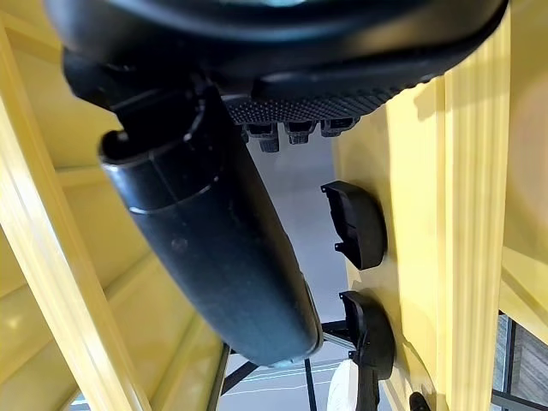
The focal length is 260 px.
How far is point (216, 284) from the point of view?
2.57 inches

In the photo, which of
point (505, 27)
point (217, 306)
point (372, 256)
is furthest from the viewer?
point (372, 256)

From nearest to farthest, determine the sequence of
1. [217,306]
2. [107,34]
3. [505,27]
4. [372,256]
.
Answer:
[107,34] → [217,306] → [505,27] → [372,256]

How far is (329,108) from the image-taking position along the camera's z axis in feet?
0.227

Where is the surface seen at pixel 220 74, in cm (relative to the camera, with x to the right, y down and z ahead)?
(-1.1, -2.9, 5.3)

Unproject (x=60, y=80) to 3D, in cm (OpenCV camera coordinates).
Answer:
(-13.3, -8.4, 16.0)

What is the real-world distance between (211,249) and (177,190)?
0.052ft

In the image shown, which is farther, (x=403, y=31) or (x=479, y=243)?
(x=479, y=243)

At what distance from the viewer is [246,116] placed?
0.074 meters

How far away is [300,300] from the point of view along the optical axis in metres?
0.075

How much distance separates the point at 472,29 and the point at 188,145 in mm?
58

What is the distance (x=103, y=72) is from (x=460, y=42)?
6.8 cm

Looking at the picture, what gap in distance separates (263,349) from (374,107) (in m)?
0.076

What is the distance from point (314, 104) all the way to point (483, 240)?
213 mm

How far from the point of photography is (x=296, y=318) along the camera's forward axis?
7.5 centimetres

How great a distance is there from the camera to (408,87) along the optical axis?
0.198ft

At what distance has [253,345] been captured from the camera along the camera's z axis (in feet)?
0.254

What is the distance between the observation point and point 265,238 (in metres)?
0.064

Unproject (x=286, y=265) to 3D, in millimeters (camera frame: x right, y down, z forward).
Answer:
(3, 14, 69)

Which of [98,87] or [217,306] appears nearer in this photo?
[98,87]

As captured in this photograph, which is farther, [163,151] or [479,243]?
[479,243]

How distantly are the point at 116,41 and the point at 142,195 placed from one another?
0.027 m

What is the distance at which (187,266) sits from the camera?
63 millimetres
